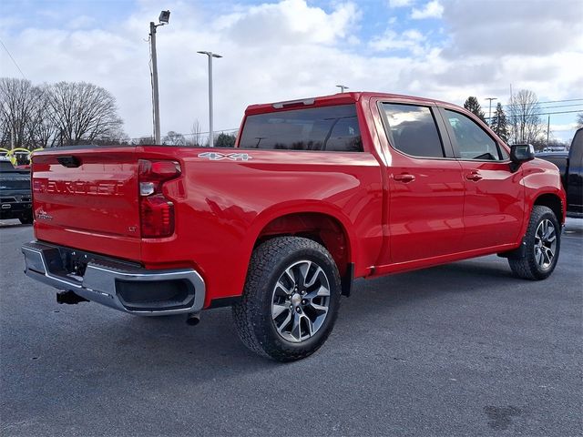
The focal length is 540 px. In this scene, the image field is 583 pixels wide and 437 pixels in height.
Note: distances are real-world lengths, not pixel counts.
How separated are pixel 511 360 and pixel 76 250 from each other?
10.1ft

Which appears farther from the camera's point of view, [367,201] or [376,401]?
[367,201]

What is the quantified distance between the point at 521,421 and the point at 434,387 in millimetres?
555

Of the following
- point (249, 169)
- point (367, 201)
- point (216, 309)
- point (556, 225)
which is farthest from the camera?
point (556, 225)

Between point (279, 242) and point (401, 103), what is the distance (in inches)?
75.4

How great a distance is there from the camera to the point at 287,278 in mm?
3721

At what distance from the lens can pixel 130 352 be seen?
3979 mm

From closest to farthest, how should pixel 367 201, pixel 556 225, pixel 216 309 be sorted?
1. pixel 367 201
2. pixel 216 309
3. pixel 556 225

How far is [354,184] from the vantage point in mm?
4059

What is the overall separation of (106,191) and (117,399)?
4.06ft

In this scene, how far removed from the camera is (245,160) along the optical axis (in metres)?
3.42

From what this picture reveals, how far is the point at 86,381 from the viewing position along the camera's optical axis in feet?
11.3

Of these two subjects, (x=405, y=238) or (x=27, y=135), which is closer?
(x=405, y=238)

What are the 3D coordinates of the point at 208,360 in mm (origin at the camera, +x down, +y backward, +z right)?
(998, -3828, -587)

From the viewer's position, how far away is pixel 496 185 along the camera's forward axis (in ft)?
17.8

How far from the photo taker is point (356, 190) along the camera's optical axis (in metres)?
4.07

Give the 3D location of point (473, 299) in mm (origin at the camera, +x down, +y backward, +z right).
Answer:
(811, -5469, 1828)

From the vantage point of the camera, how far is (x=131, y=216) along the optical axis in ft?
10.3

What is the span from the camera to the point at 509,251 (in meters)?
6.05

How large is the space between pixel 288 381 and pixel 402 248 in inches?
64.3

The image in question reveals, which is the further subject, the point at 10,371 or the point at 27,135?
the point at 27,135

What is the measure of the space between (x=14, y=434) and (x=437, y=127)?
4066mm

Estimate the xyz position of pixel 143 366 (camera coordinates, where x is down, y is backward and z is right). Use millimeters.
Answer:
(1013, -3721, -1013)
